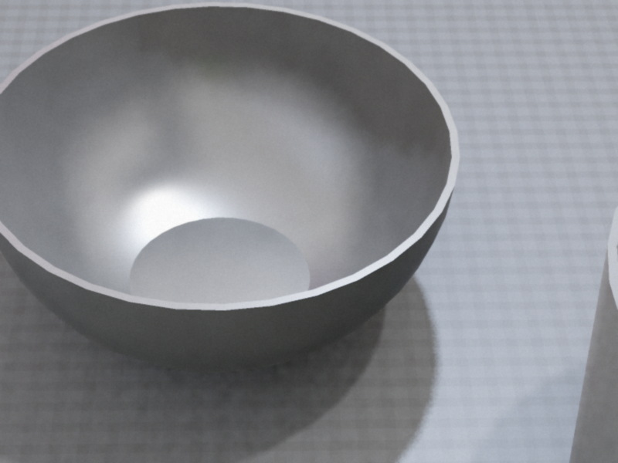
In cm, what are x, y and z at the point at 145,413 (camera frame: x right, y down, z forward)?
(-6.3, 7.0, 57.8)

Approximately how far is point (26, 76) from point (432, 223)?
18.3cm

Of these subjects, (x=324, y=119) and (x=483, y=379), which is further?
(x=324, y=119)

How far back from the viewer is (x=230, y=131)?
26.25 inches

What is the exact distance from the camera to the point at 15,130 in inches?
24.04

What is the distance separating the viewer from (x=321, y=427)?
575 millimetres

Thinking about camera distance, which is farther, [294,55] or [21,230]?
[294,55]

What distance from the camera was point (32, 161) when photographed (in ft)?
2.035

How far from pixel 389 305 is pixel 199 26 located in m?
0.146

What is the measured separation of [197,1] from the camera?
789 mm

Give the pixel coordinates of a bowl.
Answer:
[220, 181]

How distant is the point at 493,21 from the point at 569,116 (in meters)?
0.085

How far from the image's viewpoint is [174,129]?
2.177 feet

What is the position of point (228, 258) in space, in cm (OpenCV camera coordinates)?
(-3.4, 1.2, 63.8)

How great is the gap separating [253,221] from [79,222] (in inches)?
2.99

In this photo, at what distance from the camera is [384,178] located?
2.084 ft

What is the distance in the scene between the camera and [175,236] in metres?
0.647

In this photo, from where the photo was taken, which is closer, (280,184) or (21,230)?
(21,230)
